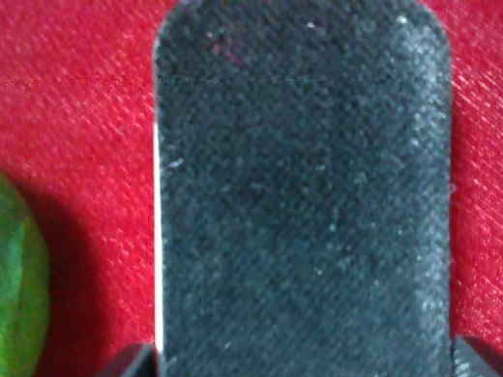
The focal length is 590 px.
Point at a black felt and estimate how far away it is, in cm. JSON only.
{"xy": [305, 110], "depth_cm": 10.1}
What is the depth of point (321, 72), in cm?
10.0
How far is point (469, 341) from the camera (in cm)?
10.0
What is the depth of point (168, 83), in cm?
9.9
